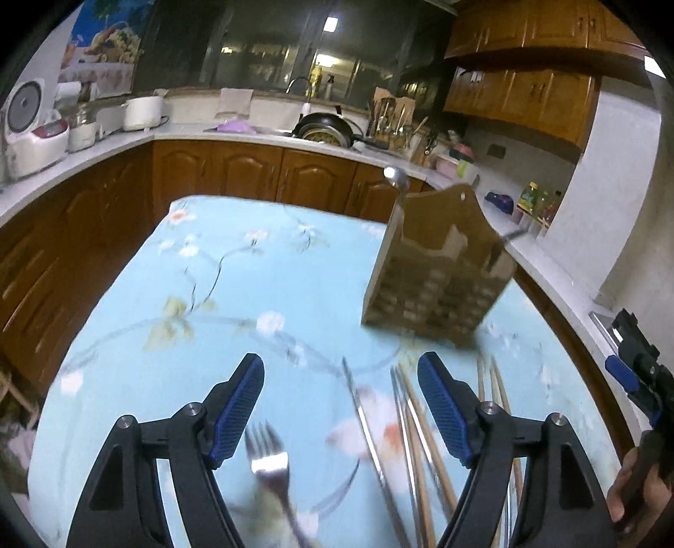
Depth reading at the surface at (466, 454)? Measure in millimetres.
about 57 millimetres
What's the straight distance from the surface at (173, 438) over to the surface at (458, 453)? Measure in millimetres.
about 83 millimetres
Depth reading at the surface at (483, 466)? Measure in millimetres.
about 48 millimetres
